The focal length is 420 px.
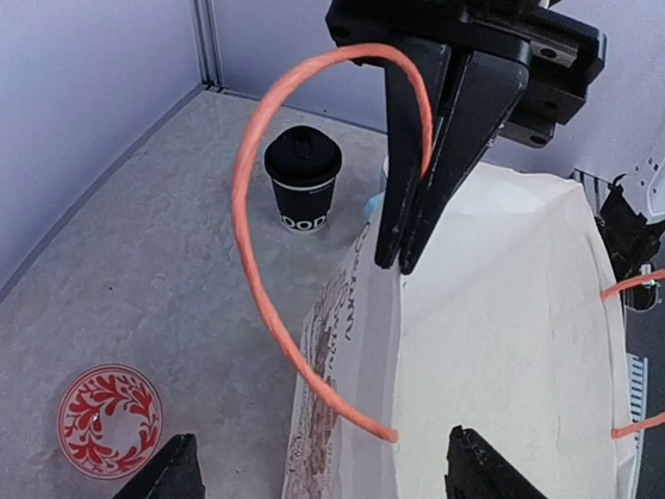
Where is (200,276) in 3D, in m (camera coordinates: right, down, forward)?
(-0.162, 0.034, 0.501)

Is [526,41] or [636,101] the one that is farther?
[636,101]

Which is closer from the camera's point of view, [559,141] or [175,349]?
[175,349]

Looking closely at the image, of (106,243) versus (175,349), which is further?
(106,243)

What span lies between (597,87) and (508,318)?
1.853ft

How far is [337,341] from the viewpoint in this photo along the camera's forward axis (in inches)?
6.72

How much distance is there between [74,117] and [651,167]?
75.6cm

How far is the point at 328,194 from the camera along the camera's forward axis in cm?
49.7

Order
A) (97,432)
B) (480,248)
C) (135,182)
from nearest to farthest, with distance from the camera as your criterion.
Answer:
(480,248) → (97,432) → (135,182)

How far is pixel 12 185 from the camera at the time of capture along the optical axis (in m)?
0.46

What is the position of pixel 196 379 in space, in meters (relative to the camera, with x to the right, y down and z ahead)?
(-0.145, 0.139, 0.421)

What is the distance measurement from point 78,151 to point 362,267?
586 millimetres

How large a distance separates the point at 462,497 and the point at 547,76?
0.15m

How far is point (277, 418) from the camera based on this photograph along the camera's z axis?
399mm

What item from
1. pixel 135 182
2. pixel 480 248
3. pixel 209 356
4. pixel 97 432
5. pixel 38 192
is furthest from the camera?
pixel 135 182

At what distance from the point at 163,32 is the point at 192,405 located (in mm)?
612

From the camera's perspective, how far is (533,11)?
0.383 feet

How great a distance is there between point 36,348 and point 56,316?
51 millimetres

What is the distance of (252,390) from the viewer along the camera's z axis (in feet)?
1.37

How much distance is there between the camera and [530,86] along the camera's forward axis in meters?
0.15

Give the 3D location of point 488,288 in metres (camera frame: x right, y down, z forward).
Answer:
(0.071, 0.018, 0.184)

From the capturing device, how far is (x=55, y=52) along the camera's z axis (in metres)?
0.45

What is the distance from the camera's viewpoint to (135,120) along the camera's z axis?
66.0 centimetres
